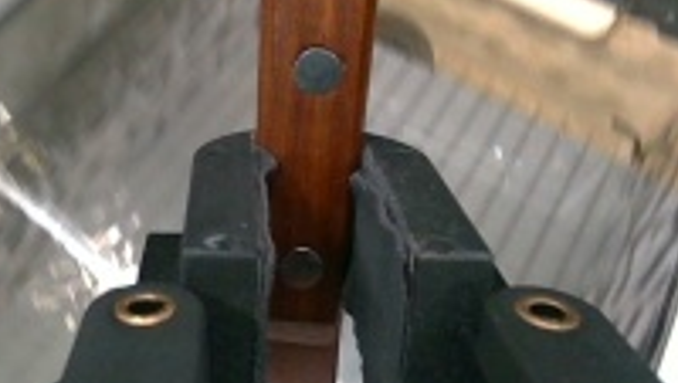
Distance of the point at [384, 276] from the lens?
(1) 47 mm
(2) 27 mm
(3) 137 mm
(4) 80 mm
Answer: 4
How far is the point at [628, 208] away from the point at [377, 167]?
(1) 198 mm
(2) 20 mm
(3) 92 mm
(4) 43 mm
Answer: 1
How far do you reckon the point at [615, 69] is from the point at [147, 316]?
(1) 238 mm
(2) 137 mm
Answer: 1
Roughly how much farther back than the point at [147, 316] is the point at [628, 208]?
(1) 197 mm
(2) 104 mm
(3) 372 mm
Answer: 1
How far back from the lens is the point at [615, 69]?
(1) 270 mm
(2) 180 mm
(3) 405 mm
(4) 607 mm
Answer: 1
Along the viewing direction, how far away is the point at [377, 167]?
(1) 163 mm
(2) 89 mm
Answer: 2
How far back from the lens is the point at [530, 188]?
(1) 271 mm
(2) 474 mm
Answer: 1
